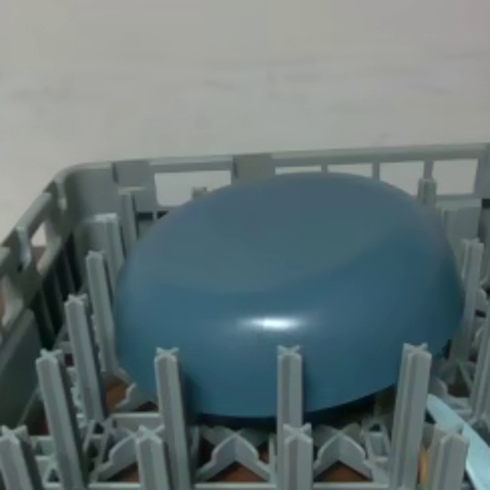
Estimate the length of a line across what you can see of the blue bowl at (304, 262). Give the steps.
True span ≈ 17.4 cm
Edges: (114, 317), (457, 272)
Span in the image = sqrt((457 - 114)^2 + (317 - 272)^2) = 346 px
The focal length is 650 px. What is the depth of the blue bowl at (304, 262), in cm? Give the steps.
Distance = focal length * true span / span in the image = 650 * 17.4 / 346 = 32.7 cm
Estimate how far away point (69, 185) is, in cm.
49.3
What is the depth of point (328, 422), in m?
0.336
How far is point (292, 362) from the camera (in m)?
0.275
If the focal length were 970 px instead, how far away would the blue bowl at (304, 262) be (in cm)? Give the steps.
Distance = focal length * true span / span in the image = 970 * 17.4 / 346 = 48.8 cm
